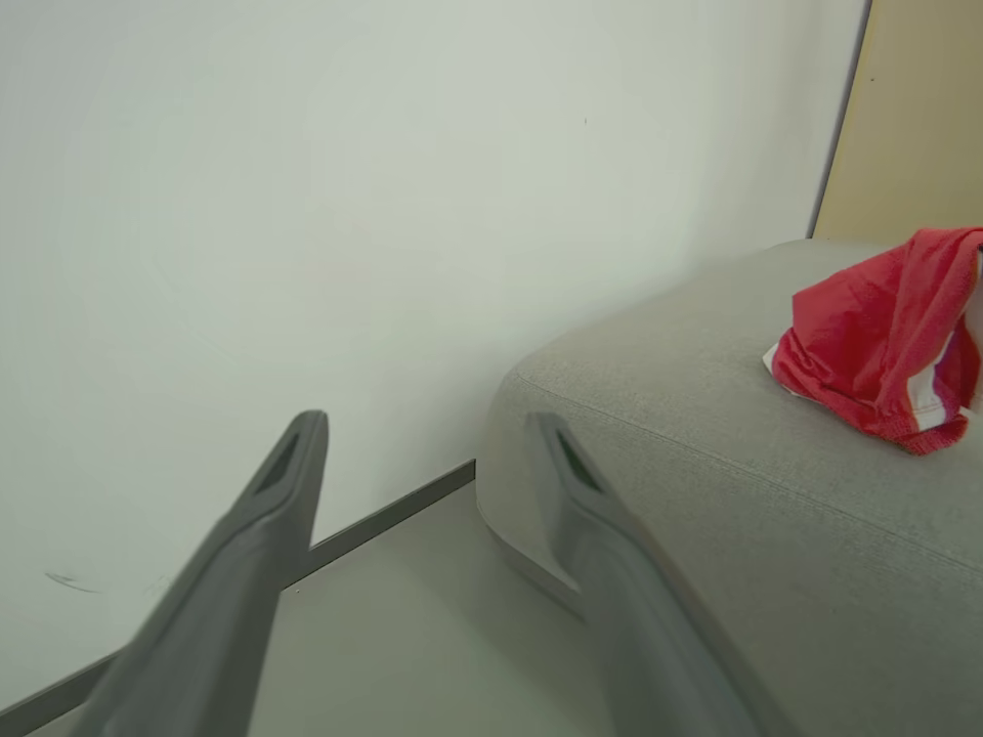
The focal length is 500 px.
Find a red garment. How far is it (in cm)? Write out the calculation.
Pixel: (902, 349)
Opposite edges: (875, 256), (958, 439)
Apparent span = sqrt((958 - 875)**2 + (439 - 256)**2) = 201 px
Actual span ~ 16.1 cm
Distance = focal length * actual span / apparent span = 500 * 16.1 / 201 = 40.0 cm
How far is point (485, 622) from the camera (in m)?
0.70
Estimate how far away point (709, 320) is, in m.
0.63
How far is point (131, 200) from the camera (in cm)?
47.7
